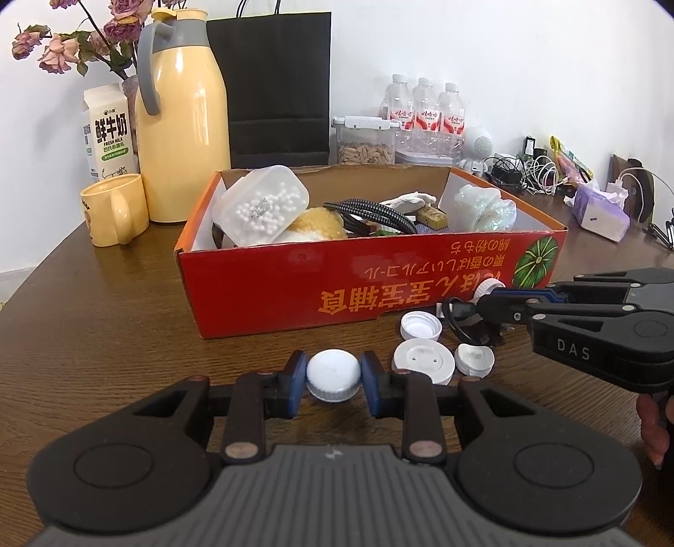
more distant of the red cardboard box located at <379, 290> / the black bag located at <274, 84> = the black bag
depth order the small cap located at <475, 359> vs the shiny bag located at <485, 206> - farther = the shiny bag
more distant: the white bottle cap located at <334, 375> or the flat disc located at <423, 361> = the flat disc
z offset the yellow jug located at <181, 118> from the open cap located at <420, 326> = 109 mm
